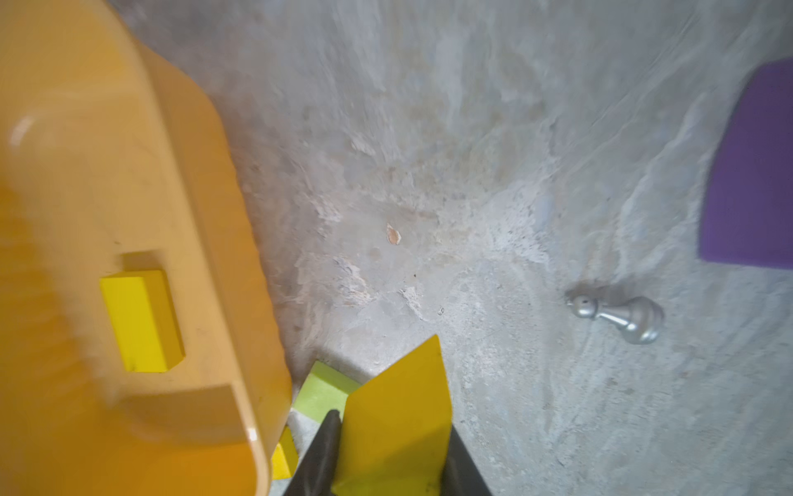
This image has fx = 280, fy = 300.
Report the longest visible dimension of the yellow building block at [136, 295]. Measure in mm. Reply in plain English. The longest side of the yellow building block at [136, 295] is approximately 62 millimeters.
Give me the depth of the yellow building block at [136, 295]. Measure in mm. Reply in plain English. The distance between the lens and the yellow building block at [136, 295] is 168 millimeters.
